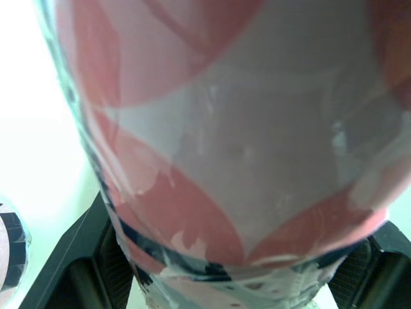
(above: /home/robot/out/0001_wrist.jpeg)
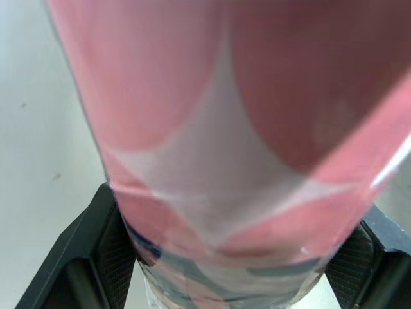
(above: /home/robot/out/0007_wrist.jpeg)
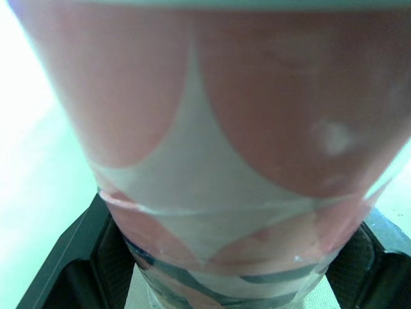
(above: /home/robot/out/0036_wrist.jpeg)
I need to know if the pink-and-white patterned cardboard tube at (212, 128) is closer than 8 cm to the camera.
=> yes
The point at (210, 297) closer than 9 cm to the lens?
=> yes
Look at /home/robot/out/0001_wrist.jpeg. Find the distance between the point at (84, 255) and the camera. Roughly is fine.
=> It's 6 cm away.
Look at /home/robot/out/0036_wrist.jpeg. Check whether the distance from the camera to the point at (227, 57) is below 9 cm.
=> yes
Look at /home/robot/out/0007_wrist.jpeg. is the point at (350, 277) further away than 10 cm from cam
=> no
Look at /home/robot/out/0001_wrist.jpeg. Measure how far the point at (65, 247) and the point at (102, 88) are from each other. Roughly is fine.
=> ~4 cm
